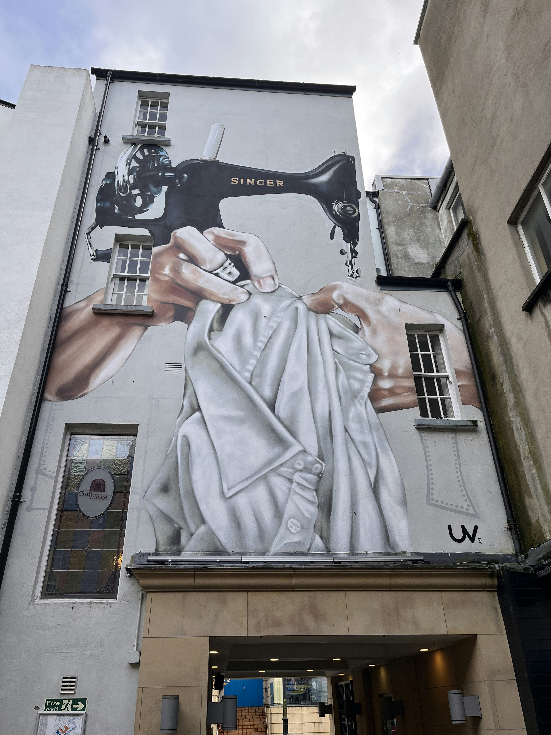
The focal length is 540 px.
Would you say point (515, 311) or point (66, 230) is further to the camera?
point (66, 230)

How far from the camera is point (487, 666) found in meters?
8.56

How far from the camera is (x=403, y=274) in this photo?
55.4 ft

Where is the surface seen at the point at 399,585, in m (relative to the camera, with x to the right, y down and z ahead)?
(2.05, 3.60, 8.95)

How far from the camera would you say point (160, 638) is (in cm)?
829

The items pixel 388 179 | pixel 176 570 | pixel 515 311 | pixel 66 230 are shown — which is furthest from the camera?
pixel 388 179

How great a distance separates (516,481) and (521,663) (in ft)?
10.1

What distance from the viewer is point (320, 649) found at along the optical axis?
1117 cm

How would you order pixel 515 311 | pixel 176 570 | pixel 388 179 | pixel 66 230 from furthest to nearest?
pixel 388 179 > pixel 66 230 > pixel 515 311 > pixel 176 570

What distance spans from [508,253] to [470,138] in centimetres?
341

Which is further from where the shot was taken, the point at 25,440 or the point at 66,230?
the point at 66,230

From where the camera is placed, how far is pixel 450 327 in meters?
12.2

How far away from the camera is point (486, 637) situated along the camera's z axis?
8781 mm

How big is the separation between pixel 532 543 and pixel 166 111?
46.5ft

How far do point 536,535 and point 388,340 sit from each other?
15.6 feet

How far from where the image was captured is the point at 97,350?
11102mm

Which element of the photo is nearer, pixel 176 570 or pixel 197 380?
pixel 176 570

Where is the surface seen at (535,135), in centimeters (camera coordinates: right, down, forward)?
(454, -406, 946)

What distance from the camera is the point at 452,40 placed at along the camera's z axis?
12844 mm

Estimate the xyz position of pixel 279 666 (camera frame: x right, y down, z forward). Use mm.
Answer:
(88, 7499, 13578)

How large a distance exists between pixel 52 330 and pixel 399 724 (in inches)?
446

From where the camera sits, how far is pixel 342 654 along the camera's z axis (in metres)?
11.3

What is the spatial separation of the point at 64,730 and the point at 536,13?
45.3ft
